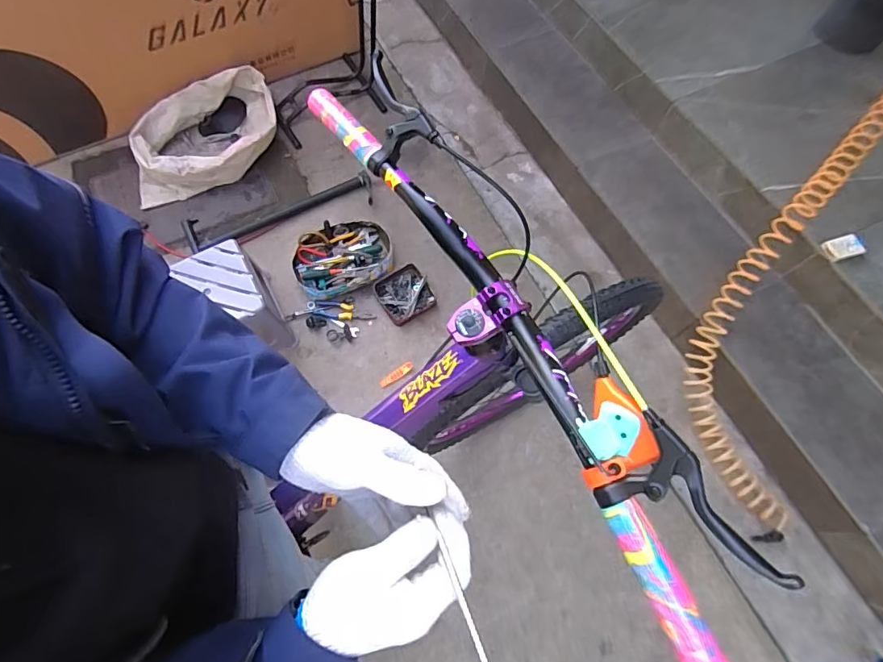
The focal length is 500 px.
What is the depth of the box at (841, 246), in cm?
130.3
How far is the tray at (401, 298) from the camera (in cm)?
157.2
